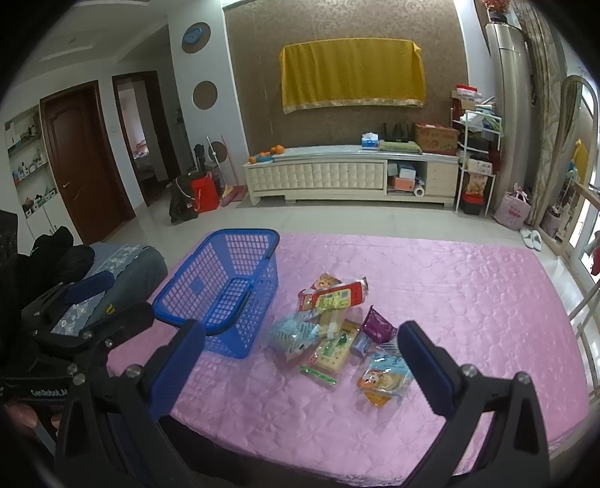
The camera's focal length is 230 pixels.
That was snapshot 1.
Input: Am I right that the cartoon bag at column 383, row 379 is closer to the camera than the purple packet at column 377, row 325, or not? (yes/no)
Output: yes
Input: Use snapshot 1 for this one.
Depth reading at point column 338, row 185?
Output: 5.6 feet
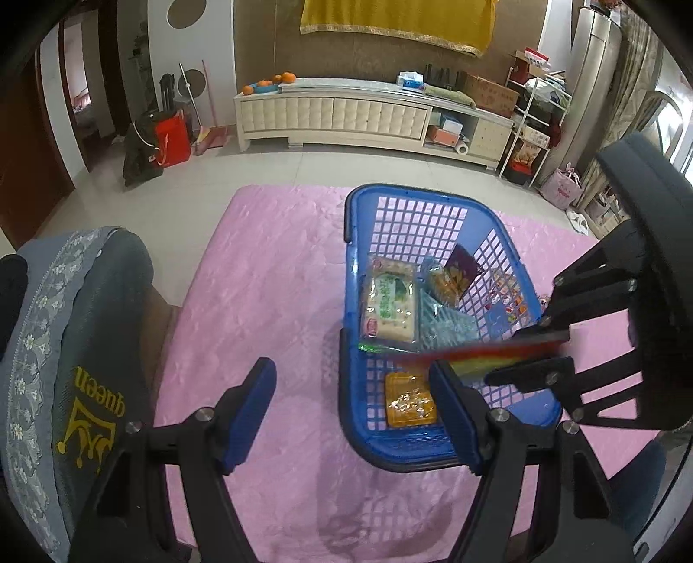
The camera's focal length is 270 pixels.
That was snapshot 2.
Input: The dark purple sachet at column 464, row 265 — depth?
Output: 1.0 feet
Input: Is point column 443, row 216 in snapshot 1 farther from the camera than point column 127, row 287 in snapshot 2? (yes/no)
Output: yes
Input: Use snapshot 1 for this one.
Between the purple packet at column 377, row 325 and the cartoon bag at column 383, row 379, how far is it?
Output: 0.4 feet
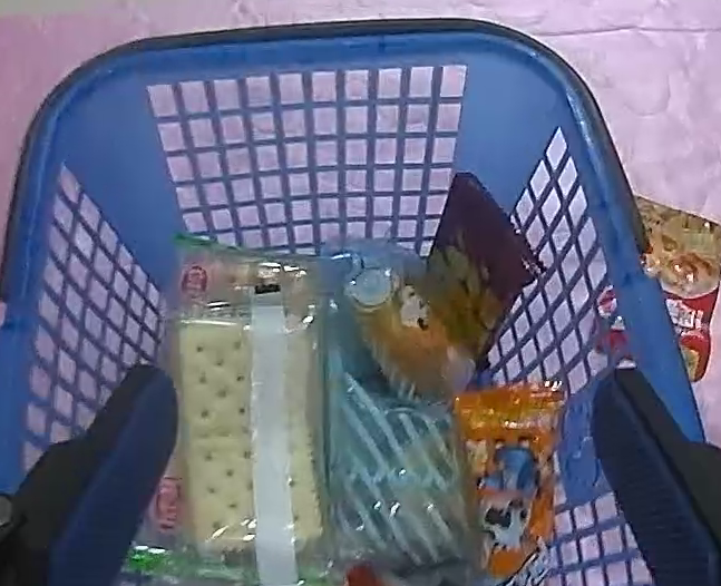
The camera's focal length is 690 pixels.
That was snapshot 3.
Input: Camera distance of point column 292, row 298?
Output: 0.8 feet
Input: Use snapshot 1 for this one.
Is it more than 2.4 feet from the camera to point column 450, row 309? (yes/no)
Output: no
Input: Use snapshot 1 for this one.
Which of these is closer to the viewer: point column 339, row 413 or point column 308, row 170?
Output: point column 339, row 413
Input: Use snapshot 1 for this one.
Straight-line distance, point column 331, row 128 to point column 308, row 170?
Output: 1.6 feet
